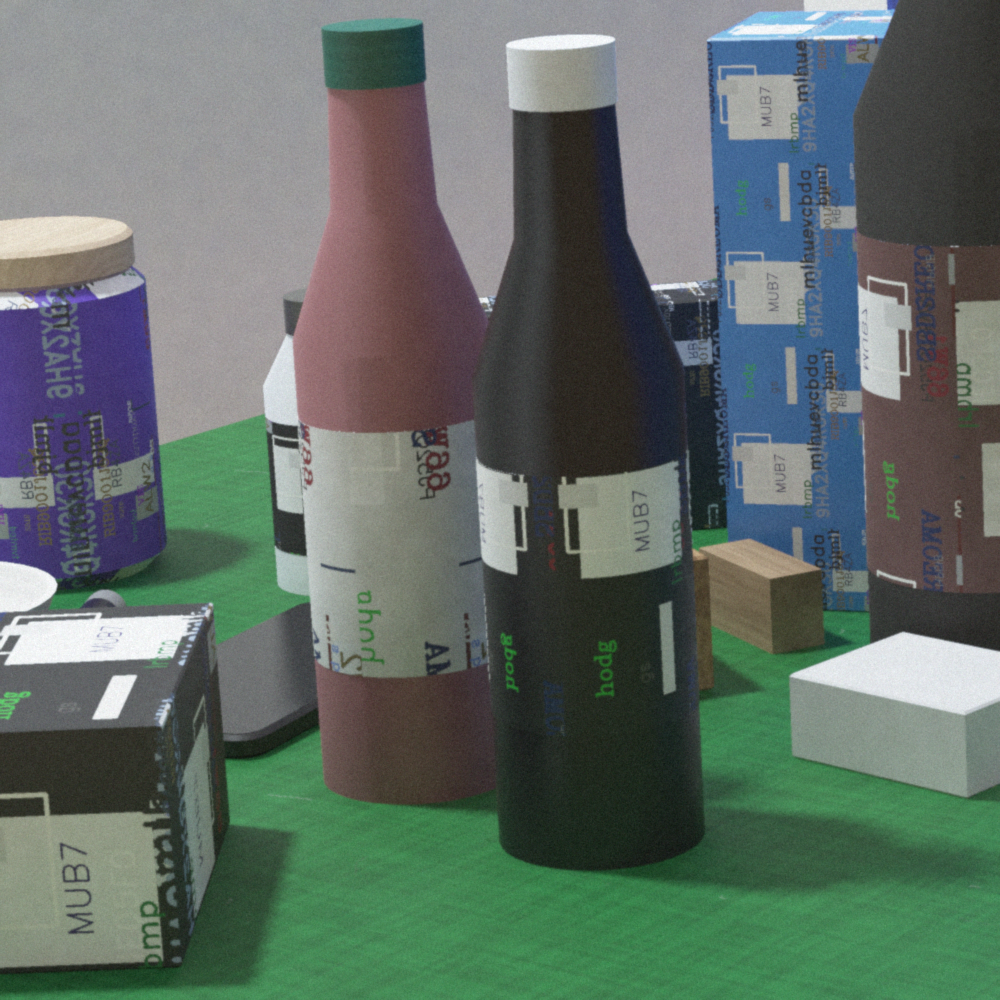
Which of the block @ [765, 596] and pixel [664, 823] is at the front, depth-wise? pixel [664, 823]
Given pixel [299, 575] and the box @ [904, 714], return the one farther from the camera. pixel [299, 575]
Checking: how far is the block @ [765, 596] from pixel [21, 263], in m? 0.305
